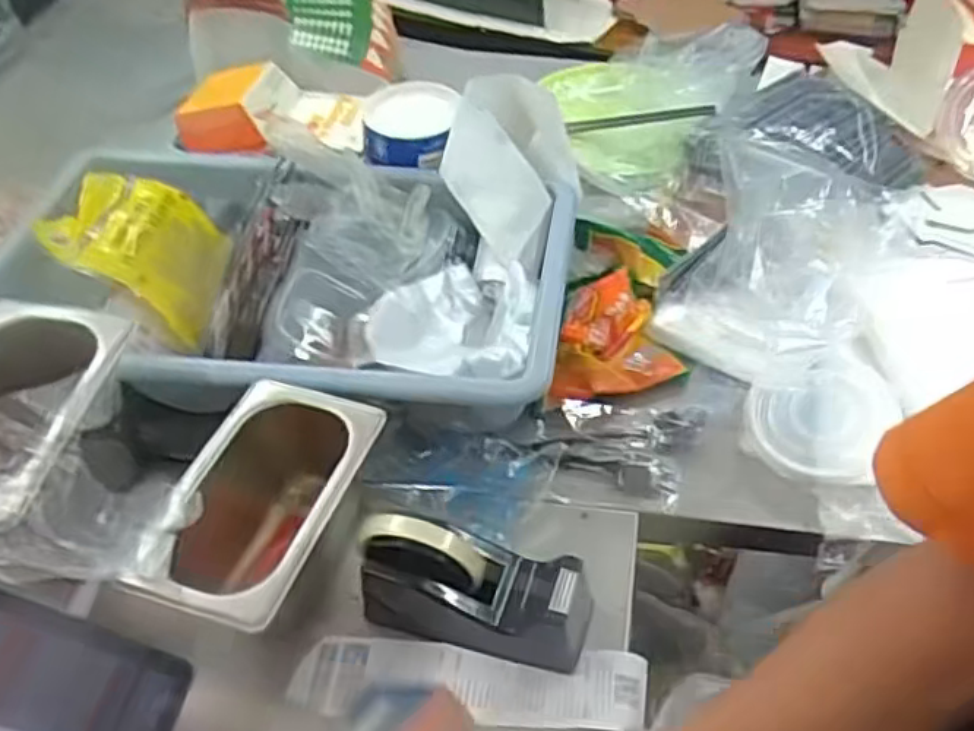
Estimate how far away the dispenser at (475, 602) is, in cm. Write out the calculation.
Opposite edges: (361, 561), (591, 620)
True span ≈ 16.3 cm
Span in pixels = √((591 - 361)² + (620 - 561)²) = 237 px
Focal length ≈ 820 px
Depth = focal length × true span / span in pixels = 820 × 16.3 / 237 = 56.4 cm
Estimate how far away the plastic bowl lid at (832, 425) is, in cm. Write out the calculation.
Opposite edges: (744, 417), (903, 417)
True span ≈ 13.5 cm
Span in pixels = 903 - 744 = 159 px
Depth = focal length × true span / span in pixels = 820 × 13.5 / 159 = 69.6 cm
